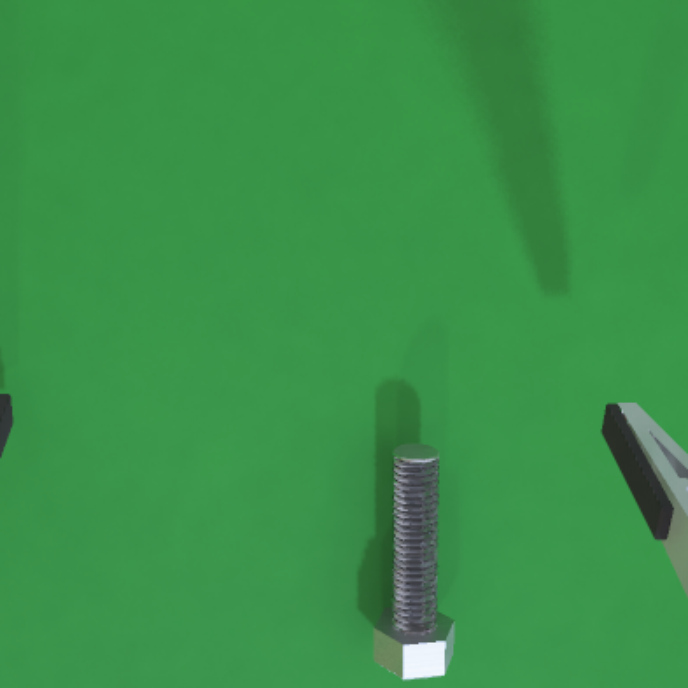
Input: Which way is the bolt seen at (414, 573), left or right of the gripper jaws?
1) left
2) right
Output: 2)
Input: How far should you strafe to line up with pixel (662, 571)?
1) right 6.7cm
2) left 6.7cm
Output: 1)
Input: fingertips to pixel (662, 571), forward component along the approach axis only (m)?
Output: 0.011m.
